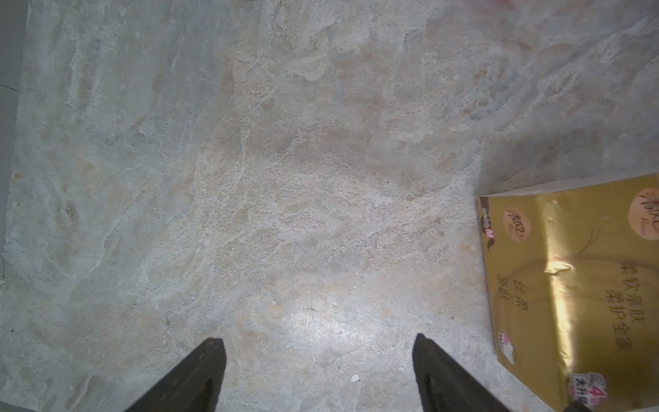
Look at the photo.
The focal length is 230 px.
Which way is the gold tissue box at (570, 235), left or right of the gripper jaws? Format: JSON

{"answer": "right"}

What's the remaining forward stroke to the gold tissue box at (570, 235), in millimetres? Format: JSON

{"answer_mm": 65}

